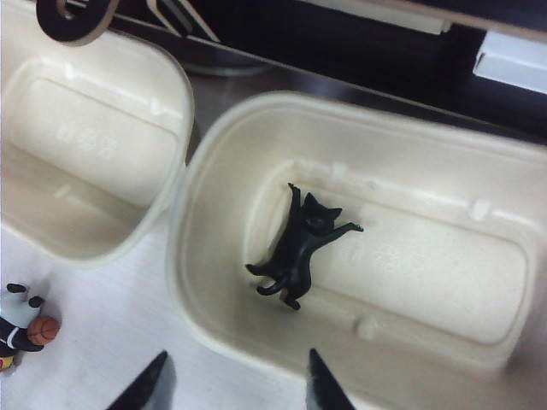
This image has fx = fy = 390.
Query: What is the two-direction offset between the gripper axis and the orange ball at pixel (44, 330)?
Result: Move 5.1 inches to the left and 4.0 inches down.
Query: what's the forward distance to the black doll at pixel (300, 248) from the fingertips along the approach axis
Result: Around 3.6 inches forward.
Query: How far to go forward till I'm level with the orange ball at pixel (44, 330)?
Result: The orange ball at pixel (44, 330): 3.6 inches.
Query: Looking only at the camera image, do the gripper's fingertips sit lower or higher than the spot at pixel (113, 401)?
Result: The gripper's fingertips are higher in the camera image.
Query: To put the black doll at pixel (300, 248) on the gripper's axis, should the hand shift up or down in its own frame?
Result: In gripper coordinates, pointing straight at the black doll at pixel (300, 248) requires the gripper to move down.
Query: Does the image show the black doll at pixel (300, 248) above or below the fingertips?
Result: In the image, the black doll at pixel (300, 248) is above the fingertips.
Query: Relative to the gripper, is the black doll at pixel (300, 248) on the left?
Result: No
